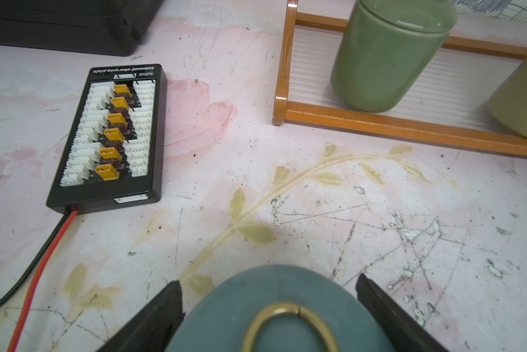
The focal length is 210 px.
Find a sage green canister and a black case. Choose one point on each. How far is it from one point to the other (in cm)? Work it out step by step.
Sage green canister: at (397, 31), depth ~ 14.2 cm
Black case: at (93, 26), depth ~ 21.2 cm
Gap in the image plane ~ 27.7 cm
Depth gap = 21.2 - 14.2 = 7.0 cm
Straight-line distance = sqrt(gap in the image plane**2 + depth gap**2) = sqrt(27.7**2 + 7.0**2) = 28.6 cm
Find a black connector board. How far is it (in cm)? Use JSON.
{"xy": [109, 170], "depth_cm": 14.9}
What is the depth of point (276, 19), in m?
0.316
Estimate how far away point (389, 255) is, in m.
0.157
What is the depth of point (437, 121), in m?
0.224
